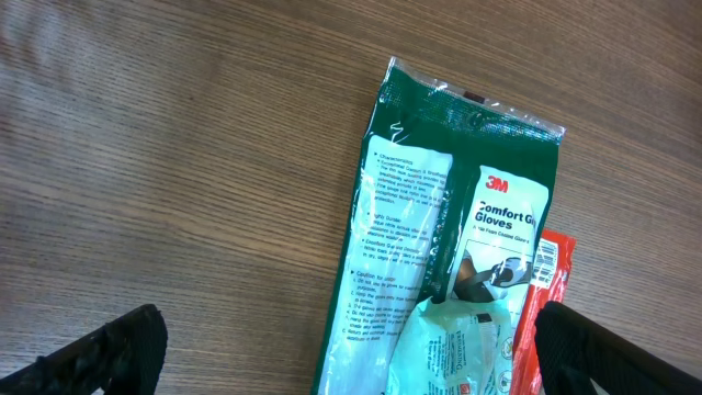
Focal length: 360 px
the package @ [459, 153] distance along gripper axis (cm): 13
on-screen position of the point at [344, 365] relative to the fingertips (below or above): below
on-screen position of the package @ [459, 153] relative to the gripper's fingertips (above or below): above
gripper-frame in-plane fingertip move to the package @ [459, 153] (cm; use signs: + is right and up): [6, 0]
